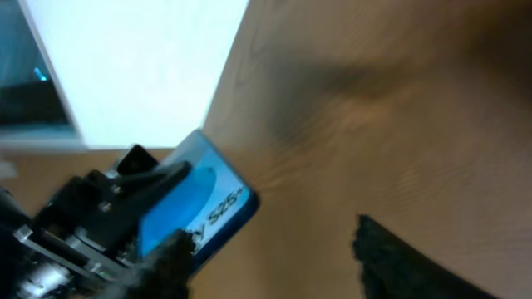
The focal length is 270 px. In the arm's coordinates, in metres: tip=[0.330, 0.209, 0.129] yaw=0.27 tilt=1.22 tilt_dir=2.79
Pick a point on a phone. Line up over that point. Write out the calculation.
Phone: pixel (209, 206)
Going straight down, the gripper lands at: (483, 227)
Error right in the image: about -0.075 m
Error up in the image: about 0.009 m
Image right, in the arm's axes = (cos(yaw), sin(yaw)) = (cos(0.27), sin(0.27)) = (0.964, 0.267)
Image up, in the arm's axes = (-sin(yaw), cos(yaw)) = (-0.267, 0.964)
Move = error right * image right + error up * image up = -0.075 * (0.964, 0.267) + 0.009 * (-0.267, 0.964) = (-0.075, -0.011) m
Target = tip + move = (0.330, 0.209) + (-0.075, -0.011) = (0.255, 0.198) m
Length of the move = sqrt((-0.075)^2 + (-0.011)^2) = 0.076 m
Lined up to begin with (within 0.02 m)? 0.076 >= 0.02, so no
